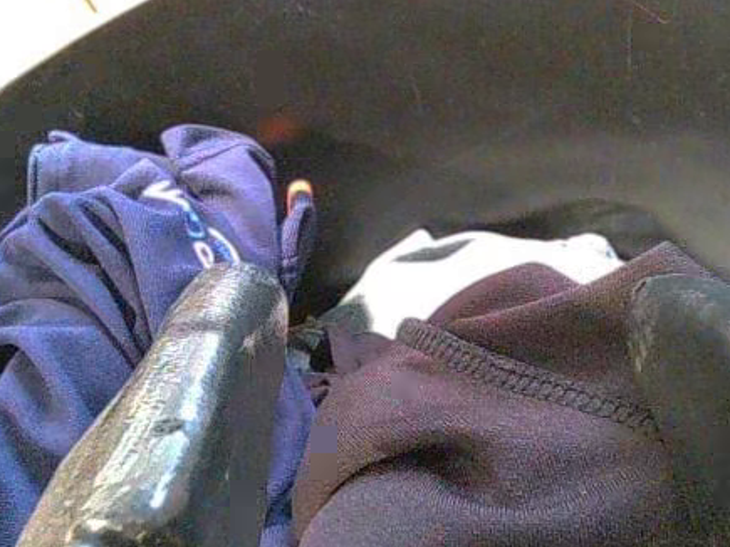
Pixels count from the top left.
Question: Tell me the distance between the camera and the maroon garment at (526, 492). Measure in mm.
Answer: 106 mm

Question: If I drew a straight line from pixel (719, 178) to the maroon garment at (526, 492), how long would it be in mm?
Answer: 152 mm

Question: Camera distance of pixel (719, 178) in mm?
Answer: 211 mm

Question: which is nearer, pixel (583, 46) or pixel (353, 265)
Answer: Pixel (583, 46)

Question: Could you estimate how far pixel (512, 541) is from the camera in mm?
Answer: 102 mm

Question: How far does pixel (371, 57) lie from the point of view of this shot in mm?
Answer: 255 mm

